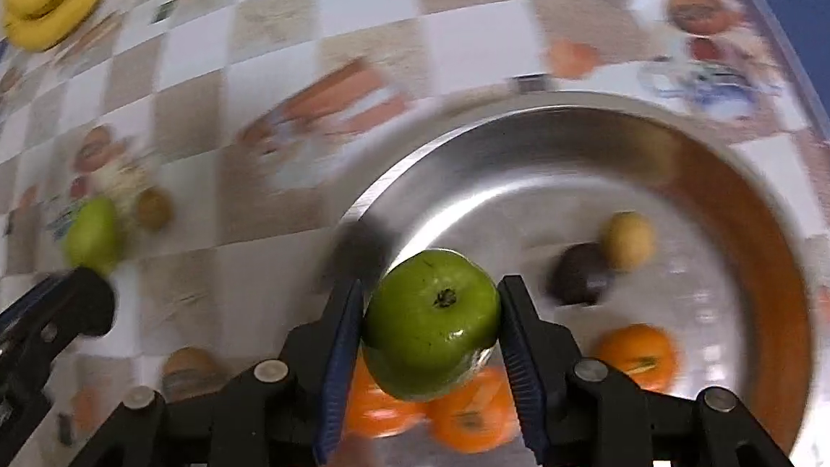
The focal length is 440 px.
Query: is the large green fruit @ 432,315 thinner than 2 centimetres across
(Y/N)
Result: N
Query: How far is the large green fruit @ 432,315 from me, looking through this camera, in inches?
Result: 3.9
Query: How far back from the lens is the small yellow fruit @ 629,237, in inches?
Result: 6.6
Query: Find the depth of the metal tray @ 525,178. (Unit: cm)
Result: 20.1
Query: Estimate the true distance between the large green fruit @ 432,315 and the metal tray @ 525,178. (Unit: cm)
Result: 11.5
